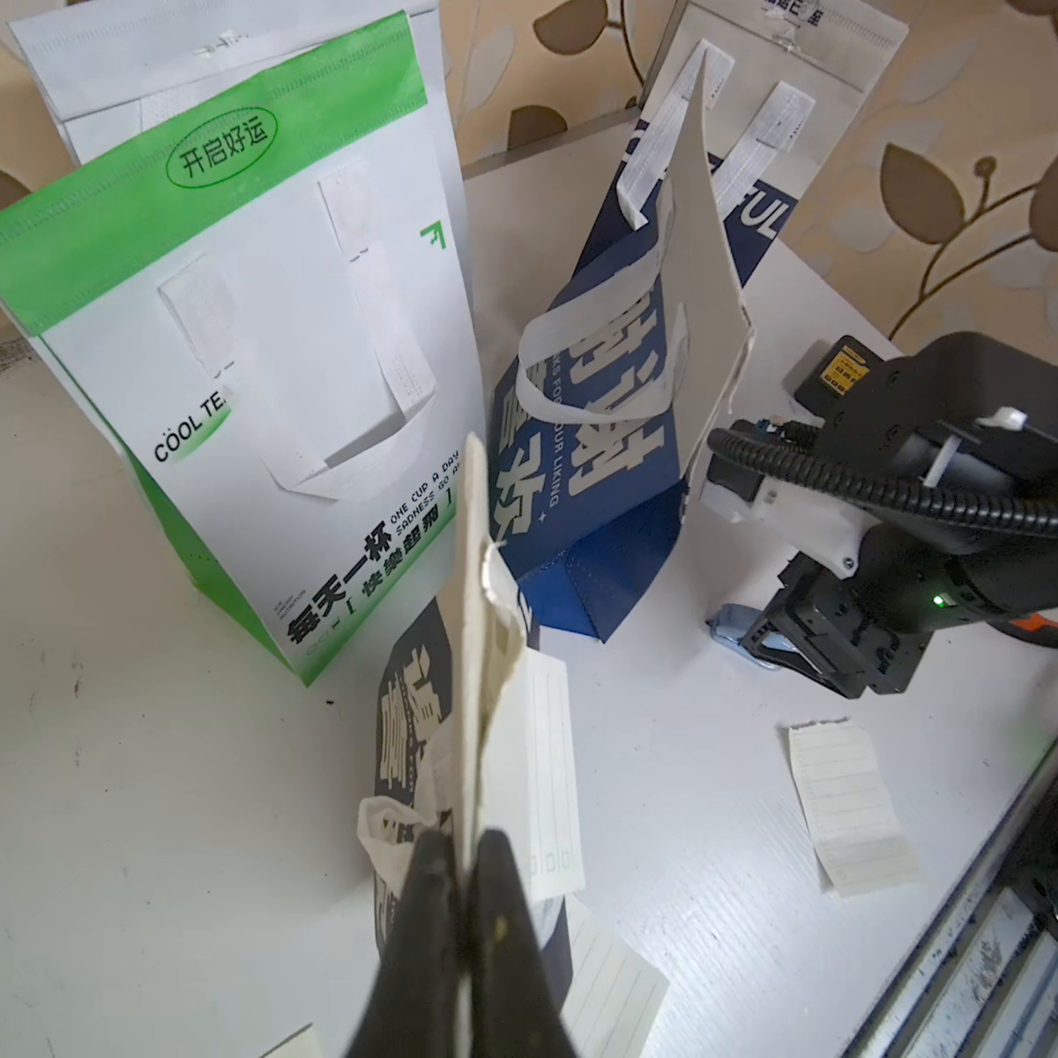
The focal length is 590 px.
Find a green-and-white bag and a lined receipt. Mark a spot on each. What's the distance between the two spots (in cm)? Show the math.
Green-and-white bag: pixel (233, 284), depth ≈ 24.1 cm
Lined receipt: pixel (868, 857), depth ≈ 39.4 cm
Difference across the image ≈ 47.1 cm
Depth difference = 39.4 - 24.1 = 15.3 cm
Total distance = sqrt(difference across the image^2 + depth difference^2) = sqrt(47.1^2 + 15.3^2) = 49.5 cm
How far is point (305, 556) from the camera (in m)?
0.32
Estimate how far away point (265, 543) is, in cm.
29.0
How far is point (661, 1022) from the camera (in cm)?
34.0
